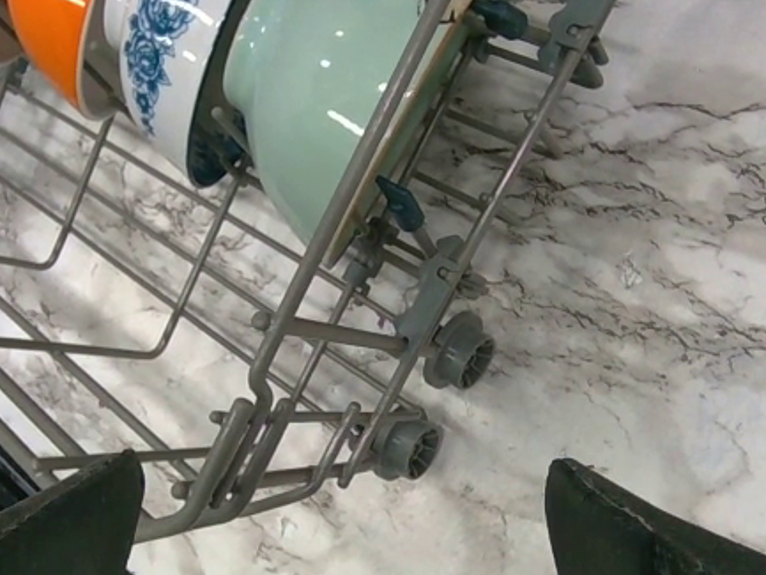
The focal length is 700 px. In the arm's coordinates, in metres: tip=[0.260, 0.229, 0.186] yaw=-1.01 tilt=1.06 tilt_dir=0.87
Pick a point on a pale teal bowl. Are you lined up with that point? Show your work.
Pale teal bowl: pixel (322, 34)
Where the gripper would land if it went straight down: (549, 466)
Error right in the picture ≈ -0.023 m
Error up in the picture ≈ 0.128 m
Picture right, in the arm's axes = (cos(yaw), sin(yaw)) = (cos(-1.01), sin(-1.01)) = (0.532, -0.847)
Picture up, in the arm's axes = (-sin(yaw), cos(yaw)) = (0.847, 0.532)
Move = error right × picture right + error up × picture up = -0.023 × (0.532, -0.847) + 0.128 × (0.847, 0.532) = (0.096, 0.088) m
New position = tip + move = (0.260, 0.229) + (0.096, 0.088) = (0.356, 0.317) m
Length of the move = √(0.096² + 0.088²) = 0.130 m
Lined up (within 0.02 m)? 0.130 ≥ 0.02, so no
